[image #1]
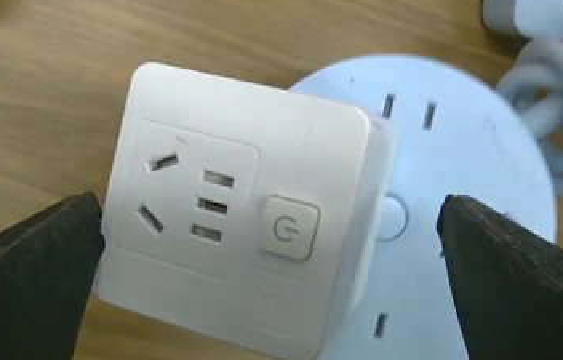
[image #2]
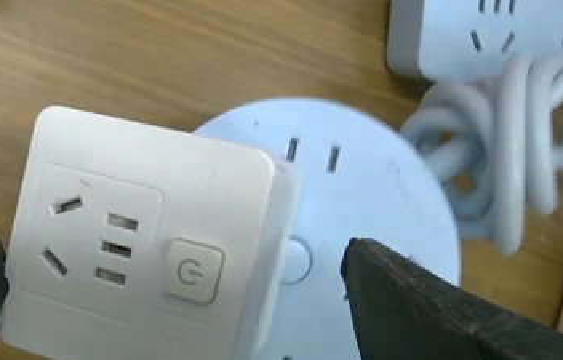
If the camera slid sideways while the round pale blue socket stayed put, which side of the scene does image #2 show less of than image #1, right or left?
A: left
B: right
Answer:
A
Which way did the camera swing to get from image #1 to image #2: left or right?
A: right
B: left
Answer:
A
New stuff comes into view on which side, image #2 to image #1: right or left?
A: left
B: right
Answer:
A
